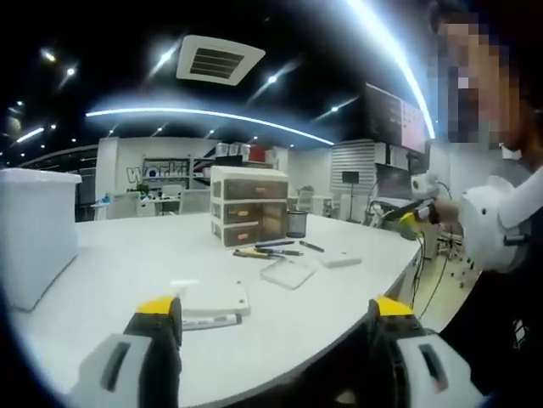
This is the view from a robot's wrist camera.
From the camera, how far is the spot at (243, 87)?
About 2.48 m.
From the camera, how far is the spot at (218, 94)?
About 2.62 m.
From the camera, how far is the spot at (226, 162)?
About 3.16 m.
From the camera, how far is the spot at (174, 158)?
About 4.44 m.
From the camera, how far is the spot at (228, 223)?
About 0.51 m.
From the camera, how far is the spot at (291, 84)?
About 2.37 m.
